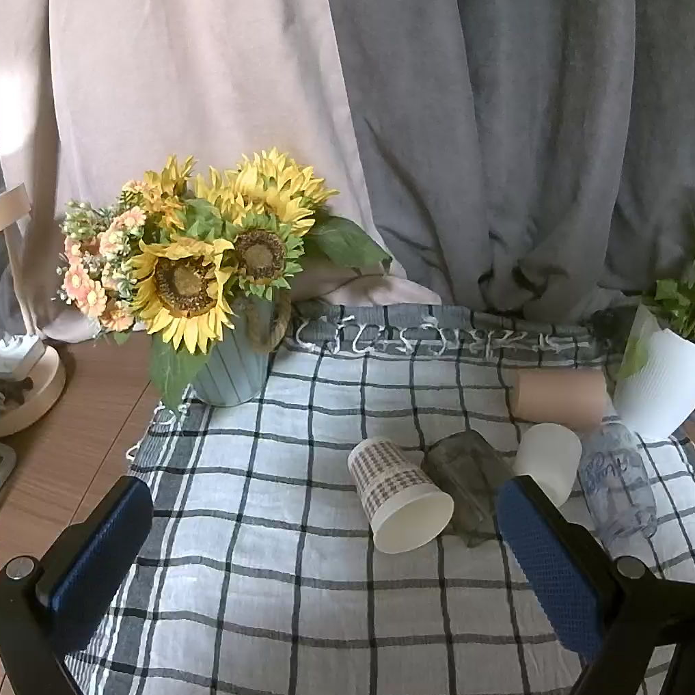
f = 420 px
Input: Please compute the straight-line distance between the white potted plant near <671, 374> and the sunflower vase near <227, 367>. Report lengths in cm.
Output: 50.1
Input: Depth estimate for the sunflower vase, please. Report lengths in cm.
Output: 44.0
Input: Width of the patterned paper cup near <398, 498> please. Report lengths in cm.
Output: 5.9
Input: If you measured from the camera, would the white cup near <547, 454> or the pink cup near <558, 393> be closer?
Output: white cup
